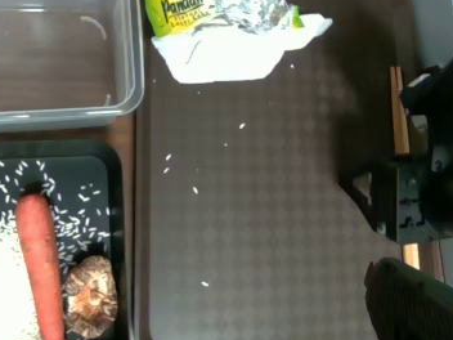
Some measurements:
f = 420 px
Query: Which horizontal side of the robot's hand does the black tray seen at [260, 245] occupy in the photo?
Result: right
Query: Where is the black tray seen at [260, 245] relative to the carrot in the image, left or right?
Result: right
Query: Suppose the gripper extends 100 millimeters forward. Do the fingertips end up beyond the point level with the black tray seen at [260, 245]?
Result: no
